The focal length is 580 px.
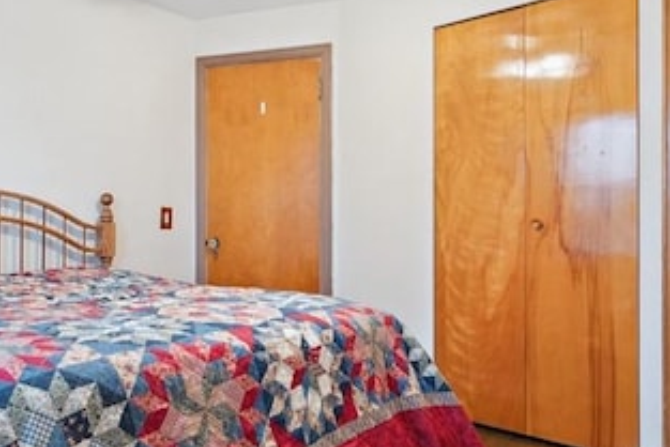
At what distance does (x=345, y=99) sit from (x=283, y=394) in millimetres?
2388

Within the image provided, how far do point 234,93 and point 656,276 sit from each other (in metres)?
2.54

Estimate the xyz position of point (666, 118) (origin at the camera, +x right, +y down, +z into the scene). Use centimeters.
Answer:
(132, -43, 247)

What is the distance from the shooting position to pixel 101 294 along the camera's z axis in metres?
2.14

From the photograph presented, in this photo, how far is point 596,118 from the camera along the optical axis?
105 inches

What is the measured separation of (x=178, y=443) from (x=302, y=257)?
244 centimetres

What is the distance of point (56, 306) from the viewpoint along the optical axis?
1784 mm

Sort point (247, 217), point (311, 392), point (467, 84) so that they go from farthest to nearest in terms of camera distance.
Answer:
point (247, 217) → point (467, 84) → point (311, 392)

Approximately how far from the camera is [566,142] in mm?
2746

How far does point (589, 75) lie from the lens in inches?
106

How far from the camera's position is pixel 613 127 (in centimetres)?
263

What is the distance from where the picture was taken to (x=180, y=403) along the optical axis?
46.1 inches

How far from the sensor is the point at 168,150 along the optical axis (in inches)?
143

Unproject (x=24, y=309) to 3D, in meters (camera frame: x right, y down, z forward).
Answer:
(-0.97, 0.27, 1.73)

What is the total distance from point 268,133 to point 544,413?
2.16m

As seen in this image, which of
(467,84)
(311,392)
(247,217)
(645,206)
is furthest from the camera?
(247,217)

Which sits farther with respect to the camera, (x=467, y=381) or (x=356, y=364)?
(x=467, y=381)

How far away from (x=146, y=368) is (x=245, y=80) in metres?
2.82

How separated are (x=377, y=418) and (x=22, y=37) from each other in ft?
8.45

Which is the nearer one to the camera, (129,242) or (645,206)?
(645,206)

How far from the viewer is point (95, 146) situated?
3.21m

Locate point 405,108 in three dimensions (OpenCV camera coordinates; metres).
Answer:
(0.37, -0.64, 3.27)

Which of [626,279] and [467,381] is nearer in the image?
[626,279]
